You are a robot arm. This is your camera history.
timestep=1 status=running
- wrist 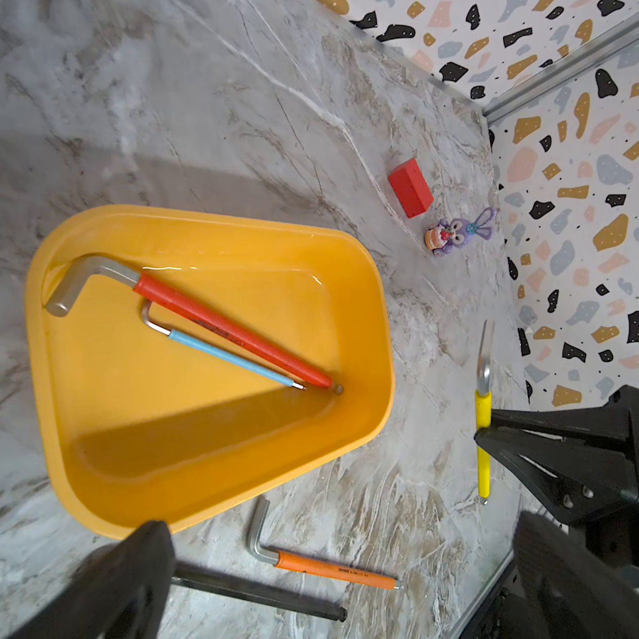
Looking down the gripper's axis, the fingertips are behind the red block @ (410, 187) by forty centimetres.
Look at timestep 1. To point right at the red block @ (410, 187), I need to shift eight centimetres right and four centimetres up.
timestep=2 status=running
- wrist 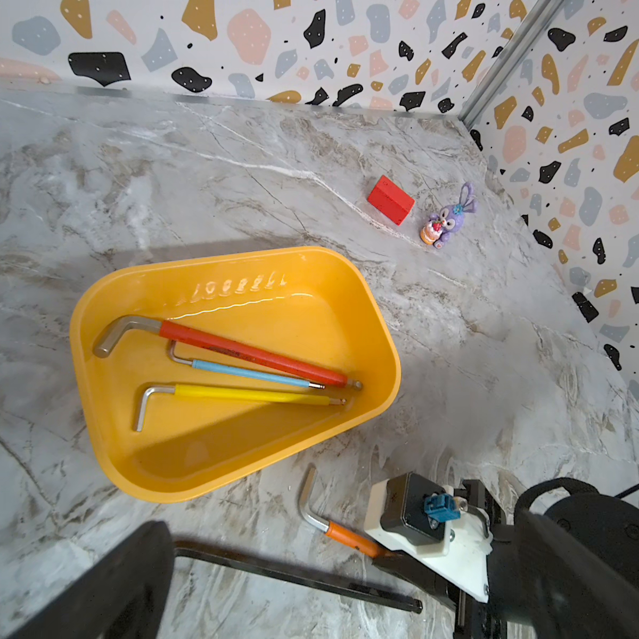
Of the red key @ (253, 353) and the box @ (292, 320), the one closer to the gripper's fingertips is the red key.
